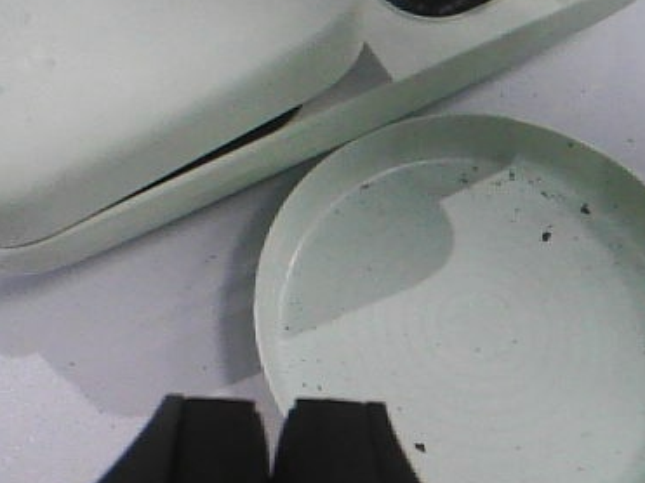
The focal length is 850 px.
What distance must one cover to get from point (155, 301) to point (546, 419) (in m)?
0.164

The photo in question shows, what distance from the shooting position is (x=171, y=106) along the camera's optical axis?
279 mm

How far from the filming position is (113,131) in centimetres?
27.5

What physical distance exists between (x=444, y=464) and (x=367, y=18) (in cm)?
17.9

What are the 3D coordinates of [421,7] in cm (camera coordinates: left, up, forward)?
(-4.0, 9.4, 35.2)

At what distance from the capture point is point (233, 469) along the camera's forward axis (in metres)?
0.095

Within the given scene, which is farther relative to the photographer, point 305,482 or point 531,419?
point 531,419

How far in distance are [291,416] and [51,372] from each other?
250 millimetres

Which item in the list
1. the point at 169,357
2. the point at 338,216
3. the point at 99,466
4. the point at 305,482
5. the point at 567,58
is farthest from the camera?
the point at 567,58

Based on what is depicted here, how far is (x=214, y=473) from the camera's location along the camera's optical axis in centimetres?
9.4

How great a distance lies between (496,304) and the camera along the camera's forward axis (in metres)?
0.357

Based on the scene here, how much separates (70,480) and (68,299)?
0.074 meters

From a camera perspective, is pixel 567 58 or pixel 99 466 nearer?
pixel 99 466

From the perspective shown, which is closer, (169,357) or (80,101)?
(80,101)

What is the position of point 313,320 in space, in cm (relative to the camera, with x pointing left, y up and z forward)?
(0.4, -3.2, 34.7)

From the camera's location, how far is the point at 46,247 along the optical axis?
11.74 inches

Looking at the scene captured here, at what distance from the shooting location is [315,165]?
1.255 feet

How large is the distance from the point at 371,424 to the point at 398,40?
0.860 feet

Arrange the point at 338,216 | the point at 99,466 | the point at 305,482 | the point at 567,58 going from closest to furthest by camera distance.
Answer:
the point at 305,482 < the point at 99,466 < the point at 338,216 < the point at 567,58

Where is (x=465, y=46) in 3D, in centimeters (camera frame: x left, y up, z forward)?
(-5.7, 7.8, 34.8)

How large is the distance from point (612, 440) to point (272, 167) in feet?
0.558

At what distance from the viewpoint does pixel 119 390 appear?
333 mm

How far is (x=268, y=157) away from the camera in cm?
33.4
